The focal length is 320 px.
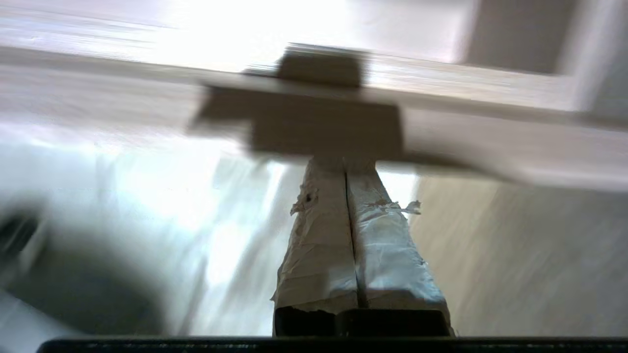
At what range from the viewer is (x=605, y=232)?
260 millimetres

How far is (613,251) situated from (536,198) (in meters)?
0.088

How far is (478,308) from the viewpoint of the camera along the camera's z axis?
0.416 meters

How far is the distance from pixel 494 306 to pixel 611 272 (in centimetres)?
15.7

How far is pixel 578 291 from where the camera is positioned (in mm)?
279

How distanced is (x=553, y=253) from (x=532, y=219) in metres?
0.041

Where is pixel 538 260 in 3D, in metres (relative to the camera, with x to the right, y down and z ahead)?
(0.233, 0.087, 0.324)

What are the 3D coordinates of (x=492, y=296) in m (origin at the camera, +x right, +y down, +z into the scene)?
(0.222, 0.150, 0.389)

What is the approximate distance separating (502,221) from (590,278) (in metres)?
0.118

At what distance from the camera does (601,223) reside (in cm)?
26.3

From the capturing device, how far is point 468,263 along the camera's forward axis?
44.4 cm

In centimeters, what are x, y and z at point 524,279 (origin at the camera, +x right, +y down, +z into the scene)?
(23.0, 11.2, 34.2)

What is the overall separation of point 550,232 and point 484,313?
151 mm

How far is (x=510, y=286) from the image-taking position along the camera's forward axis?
36.1 centimetres

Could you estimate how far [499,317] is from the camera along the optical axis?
1.231ft

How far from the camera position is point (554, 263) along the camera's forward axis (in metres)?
0.304

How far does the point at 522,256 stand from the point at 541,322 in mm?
67

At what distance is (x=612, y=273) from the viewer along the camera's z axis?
0.828 feet
